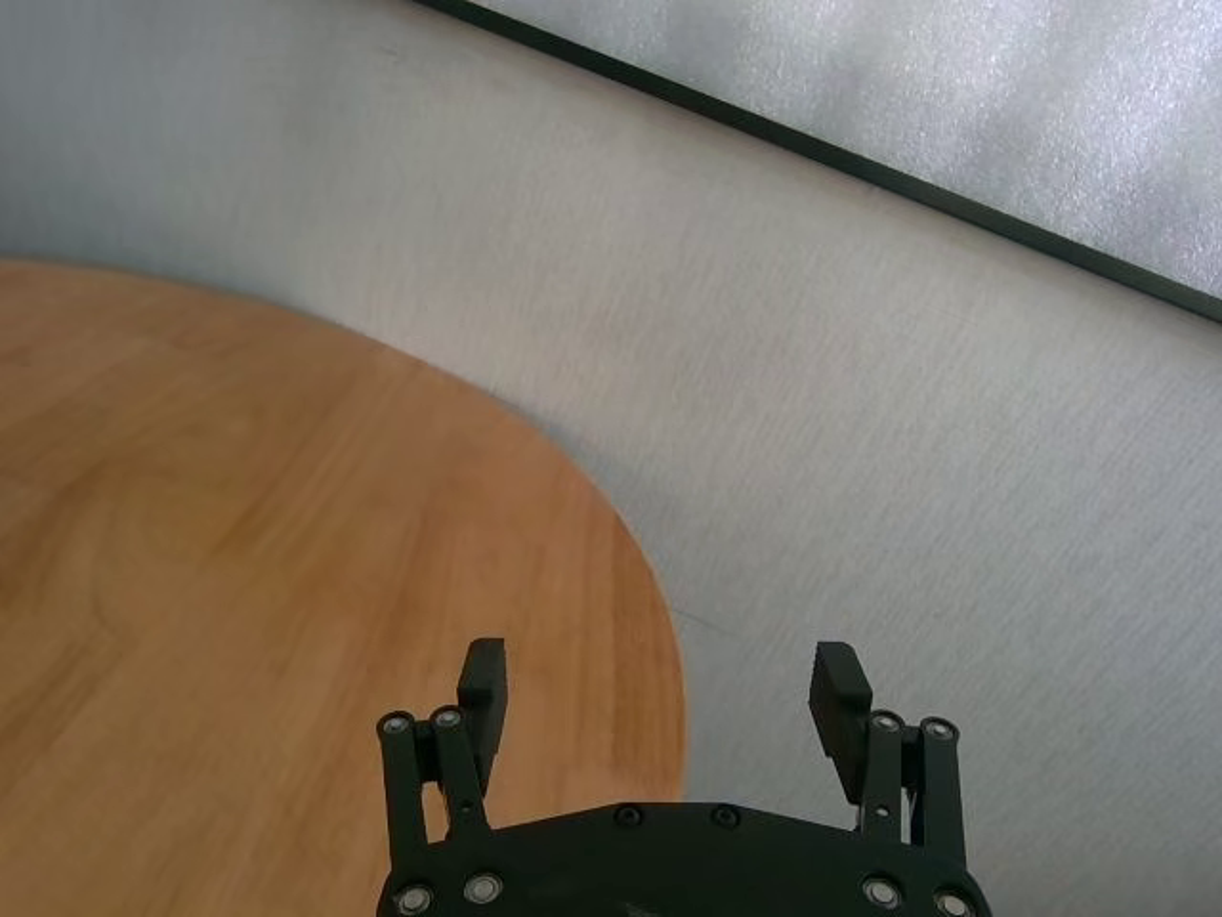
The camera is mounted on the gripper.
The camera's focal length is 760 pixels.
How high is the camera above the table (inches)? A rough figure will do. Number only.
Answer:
10
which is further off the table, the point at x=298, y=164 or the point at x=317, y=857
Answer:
point at x=298, y=164
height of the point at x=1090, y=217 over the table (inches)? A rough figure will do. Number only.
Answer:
10
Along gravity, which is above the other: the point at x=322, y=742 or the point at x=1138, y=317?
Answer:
point at x=1138, y=317
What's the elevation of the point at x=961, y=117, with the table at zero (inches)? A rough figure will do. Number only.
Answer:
11
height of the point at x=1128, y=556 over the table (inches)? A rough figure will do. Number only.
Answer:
3
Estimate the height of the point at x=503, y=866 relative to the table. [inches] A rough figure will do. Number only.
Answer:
6
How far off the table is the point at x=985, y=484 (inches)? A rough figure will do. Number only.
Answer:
3
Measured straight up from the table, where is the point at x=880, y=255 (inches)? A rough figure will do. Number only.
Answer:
8
